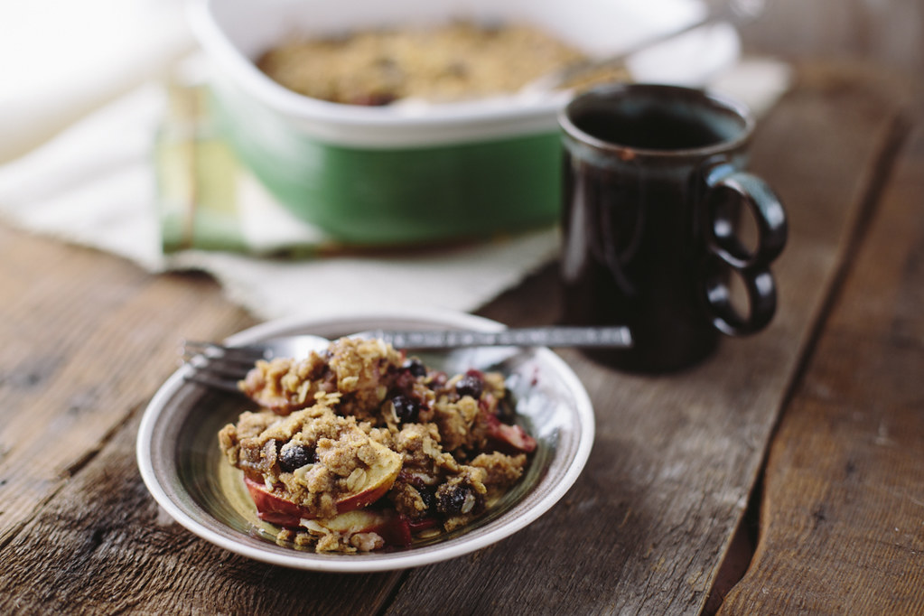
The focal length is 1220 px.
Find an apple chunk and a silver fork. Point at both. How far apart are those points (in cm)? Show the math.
Apple chunk: at (344, 503), depth ≈ 42.7 cm
Silver fork: at (245, 356), depth ≈ 50.0 cm
Gap in the image plane ≈ 6.8 cm
Depth gap = 50.0 − 42.7 = 7.3 cm
Straight-line distance = √(gap in the image plane² + depth gap²) = √(6.8² + 7.3²) = 10.0 cm
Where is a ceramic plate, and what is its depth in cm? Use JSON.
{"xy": [234, 515], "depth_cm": 44.1}
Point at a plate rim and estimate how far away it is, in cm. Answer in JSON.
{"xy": [368, 560], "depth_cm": 40.5}
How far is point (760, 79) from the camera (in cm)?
85.1
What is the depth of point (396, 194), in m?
0.63
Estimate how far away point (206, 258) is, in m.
0.65
